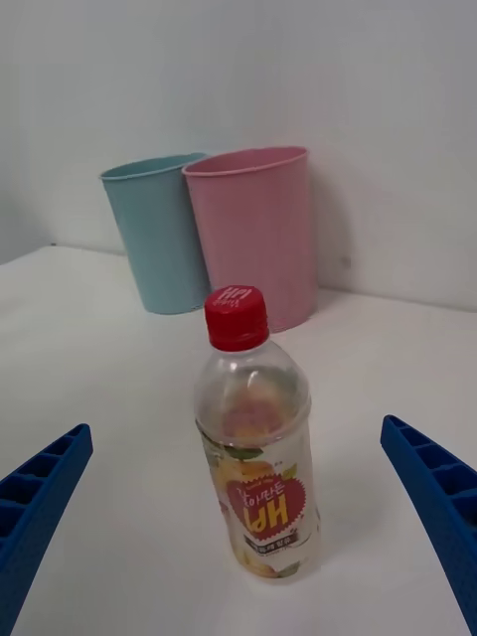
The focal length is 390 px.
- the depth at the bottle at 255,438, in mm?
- I'd estimate 200mm.
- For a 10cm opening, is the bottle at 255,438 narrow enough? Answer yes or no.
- Yes
